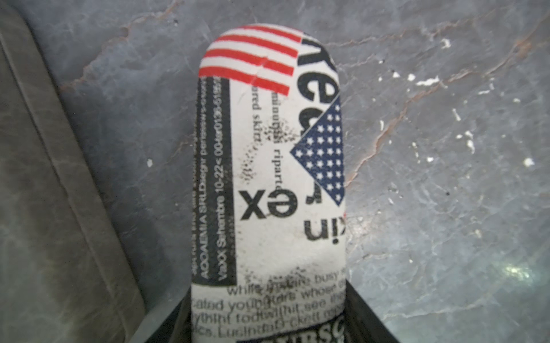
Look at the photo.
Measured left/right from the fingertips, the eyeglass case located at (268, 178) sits 0.002 meters left.
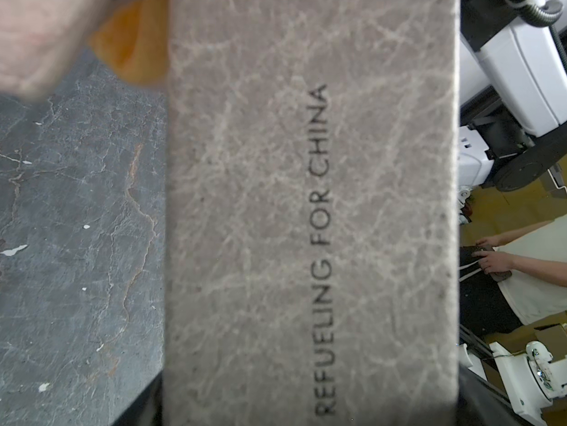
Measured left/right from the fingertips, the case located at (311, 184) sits 0.001 meters left.
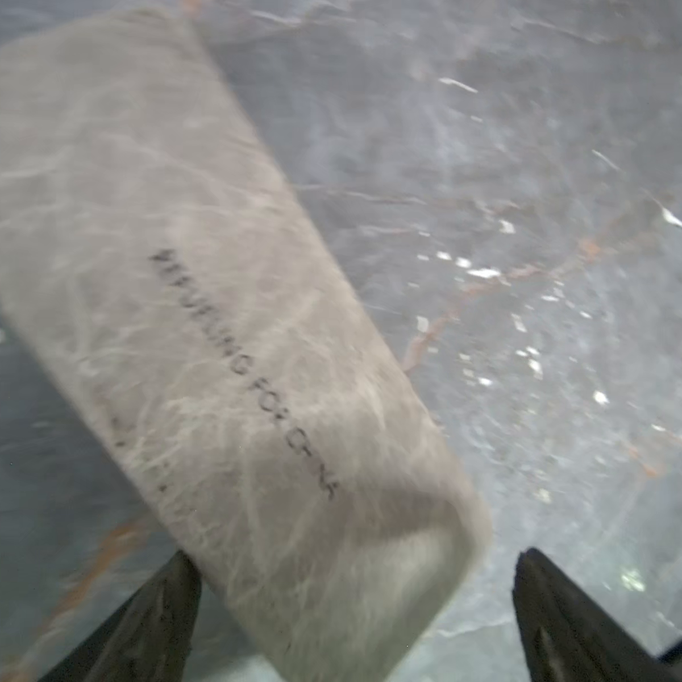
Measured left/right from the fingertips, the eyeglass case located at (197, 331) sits 0.041 meters left.
